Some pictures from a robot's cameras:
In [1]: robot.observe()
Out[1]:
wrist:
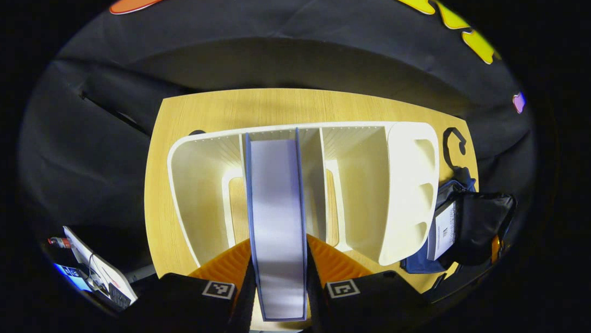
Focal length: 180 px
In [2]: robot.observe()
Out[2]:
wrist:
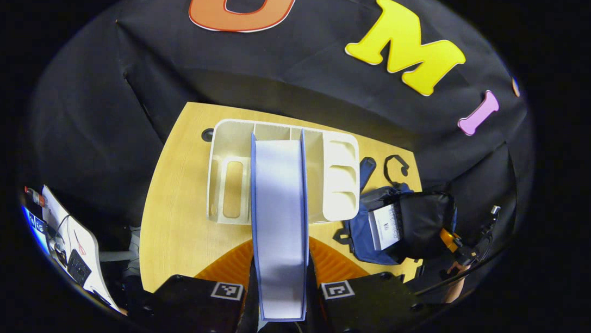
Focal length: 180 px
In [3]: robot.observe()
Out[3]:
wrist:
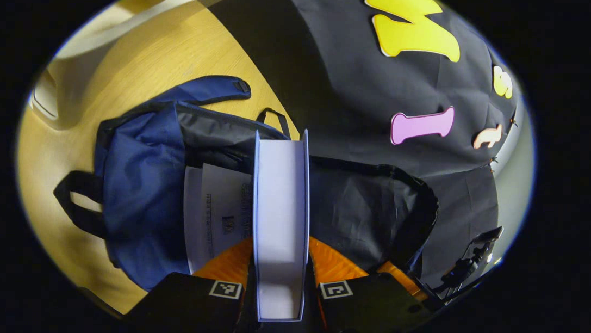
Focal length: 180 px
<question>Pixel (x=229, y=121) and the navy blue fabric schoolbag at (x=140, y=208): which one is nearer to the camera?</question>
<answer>the navy blue fabric schoolbag at (x=140, y=208)</answer>
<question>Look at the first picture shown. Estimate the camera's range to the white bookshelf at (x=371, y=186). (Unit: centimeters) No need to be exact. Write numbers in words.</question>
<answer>twenty-two centimetres</answer>
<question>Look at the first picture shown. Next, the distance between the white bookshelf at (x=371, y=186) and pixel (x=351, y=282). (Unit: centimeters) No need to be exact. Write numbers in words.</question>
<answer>eighteen centimetres</answer>
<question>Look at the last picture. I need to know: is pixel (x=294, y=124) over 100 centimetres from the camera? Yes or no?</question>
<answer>no</answer>
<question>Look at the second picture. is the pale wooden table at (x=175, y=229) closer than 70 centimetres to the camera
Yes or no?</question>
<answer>yes</answer>
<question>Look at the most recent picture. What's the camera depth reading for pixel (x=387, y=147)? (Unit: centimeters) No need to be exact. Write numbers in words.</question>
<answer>sixty-six centimetres</answer>
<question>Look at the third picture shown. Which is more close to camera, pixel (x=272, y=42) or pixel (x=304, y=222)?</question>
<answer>pixel (x=304, y=222)</answer>
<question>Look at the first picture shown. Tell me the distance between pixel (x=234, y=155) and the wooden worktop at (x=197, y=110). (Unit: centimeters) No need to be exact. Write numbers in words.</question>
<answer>twenty-two centimetres</answer>
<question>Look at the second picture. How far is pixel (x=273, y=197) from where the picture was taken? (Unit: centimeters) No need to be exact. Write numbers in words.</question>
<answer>ten centimetres</answer>
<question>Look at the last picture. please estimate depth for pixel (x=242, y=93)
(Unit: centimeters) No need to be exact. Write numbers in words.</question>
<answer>thirty-one centimetres</answer>
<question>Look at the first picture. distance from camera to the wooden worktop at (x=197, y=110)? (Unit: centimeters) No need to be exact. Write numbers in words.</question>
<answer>thirty-three centimetres</answer>
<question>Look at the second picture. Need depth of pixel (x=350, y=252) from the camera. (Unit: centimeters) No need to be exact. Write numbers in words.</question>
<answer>forty-seven centimetres</answer>
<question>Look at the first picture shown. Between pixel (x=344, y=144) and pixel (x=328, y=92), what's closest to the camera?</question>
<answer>pixel (x=344, y=144)</answer>
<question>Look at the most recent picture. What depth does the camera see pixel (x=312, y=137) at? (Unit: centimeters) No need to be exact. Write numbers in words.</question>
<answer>sixty-nine centimetres</answer>
